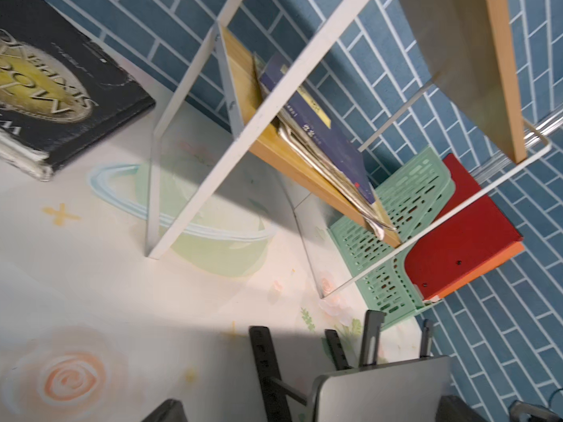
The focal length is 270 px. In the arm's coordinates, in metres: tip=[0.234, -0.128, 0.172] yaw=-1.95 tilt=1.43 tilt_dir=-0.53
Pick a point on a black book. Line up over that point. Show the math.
Black book: pixel (34, 93)
Going straight down, the gripper lands: below the picture
Gap right in the picture ≈ -0.215 m
Gap up in the picture ≈ 0.236 m
Picture right, in the arm's axes = (cos(yaw), sin(yaw)) = (cos(-1.95), sin(-1.95)) = (-0.370, -0.929)
Picture up, in the arm's axes = (-sin(yaw), cos(yaw)) = (0.929, -0.370)
Move = gap right · picture right + gap up · picture up = -0.215 · (-0.370, -0.929) + 0.236 · (0.929, -0.370) = (0.299, 0.112) m
Goal = tip + move = (0.234, -0.128) + (0.299, 0.112) = (0.533, -0.016) m
Length of the move = √(0.299² + 0.112²) = 0.319 m
Lined up before the move (within 0.02 m)? 0.319 ≥ 0.02, so no
